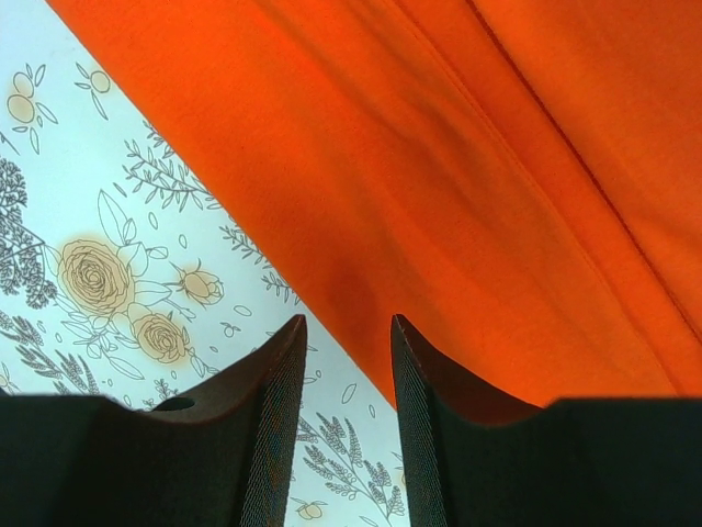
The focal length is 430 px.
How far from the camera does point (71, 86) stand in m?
0.171

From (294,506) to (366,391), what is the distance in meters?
0.088

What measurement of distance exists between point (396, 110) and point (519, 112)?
4.0cm

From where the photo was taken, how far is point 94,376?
0.224 m

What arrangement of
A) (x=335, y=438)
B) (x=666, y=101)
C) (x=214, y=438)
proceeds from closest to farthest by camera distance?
(x=214, y=438), (x=666, y=101), (x=335, y=438)

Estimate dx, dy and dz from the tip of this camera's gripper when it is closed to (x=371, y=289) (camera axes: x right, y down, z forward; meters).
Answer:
(0.009, -0.011, 0.021)

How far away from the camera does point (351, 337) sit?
179 mm

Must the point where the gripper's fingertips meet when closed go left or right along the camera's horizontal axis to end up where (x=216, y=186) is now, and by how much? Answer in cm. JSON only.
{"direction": "left", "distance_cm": 5.1}

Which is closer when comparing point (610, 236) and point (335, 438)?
point (610, 236)

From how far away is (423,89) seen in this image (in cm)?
13.9

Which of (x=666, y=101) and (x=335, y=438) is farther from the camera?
(x=335, y=438)

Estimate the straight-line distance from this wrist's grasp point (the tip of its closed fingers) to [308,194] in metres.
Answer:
0.051

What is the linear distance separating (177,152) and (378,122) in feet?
0.256

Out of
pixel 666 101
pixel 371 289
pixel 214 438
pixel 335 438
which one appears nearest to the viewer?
pixel 214 438

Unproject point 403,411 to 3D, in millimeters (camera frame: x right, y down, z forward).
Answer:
(13, 37, 110)

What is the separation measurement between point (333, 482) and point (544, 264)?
14.9 cm

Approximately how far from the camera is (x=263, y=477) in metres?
0.078

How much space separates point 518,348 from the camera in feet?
0.545

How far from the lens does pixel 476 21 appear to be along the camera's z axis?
13.3 centimetres

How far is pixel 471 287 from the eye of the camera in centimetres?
16.2

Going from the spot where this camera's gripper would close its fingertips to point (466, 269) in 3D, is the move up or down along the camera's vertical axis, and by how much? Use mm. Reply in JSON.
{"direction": "up", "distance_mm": 19}

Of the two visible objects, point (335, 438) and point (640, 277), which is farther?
point (335, 438)

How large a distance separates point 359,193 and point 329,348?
71 mm

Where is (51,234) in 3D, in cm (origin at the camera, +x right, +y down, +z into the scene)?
(-14.0, -1.6, 19.8)

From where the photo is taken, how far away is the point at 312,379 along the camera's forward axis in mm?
197

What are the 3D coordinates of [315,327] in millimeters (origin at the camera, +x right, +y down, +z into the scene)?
(-16, 26, 187)

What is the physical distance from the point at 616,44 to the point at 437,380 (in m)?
0.116
